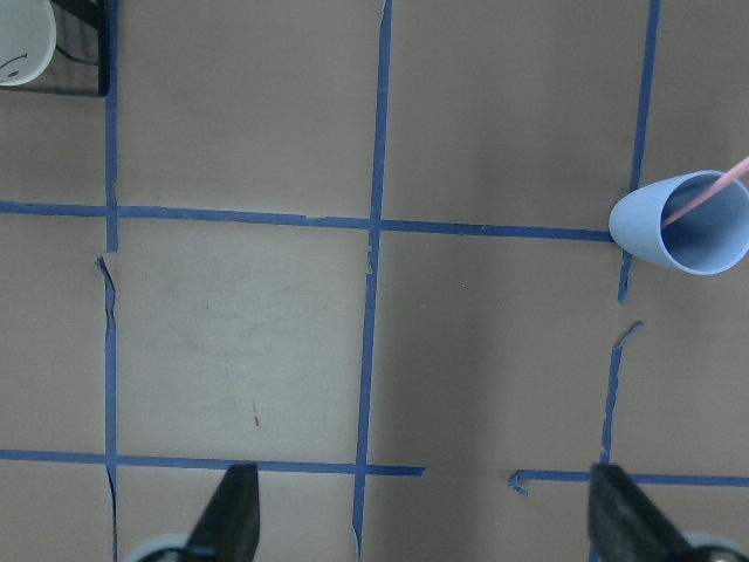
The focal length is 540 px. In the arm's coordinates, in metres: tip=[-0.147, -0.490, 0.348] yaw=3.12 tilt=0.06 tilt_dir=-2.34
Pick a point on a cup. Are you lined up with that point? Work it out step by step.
Cup: pixel (706, 242)
Spot straight below the gripper: (378, 317)
Gap right in the image ≈ 0.274 m
Gap up in the image ≈ 0.066 m
Image right, in the arm's axes = (cos(yaw), sin(yaw)) = (cos(3.12), sin(3.12)) = (-1.000, 0.022)
Image up, in the arm's axes = (-sin(yaw), cos(yaw)) = (-0.022, -1.000)
Move = gap right × image right + gap up × image up = 0.274 × (-1.000, 0.022) + 0.066 × (-0.022, -1.000) = (-0.275, -0.060) m
Goal = tip + move = (-0.147, -0.490) + (-0.275, -0.060) = (-0.422, -0.550) m
Distance to move = √((-0.275)² + (-0.060)²) = 0.281 m
Lined up (within 0.02 m)? 0.281 ≥ 0.02, so no
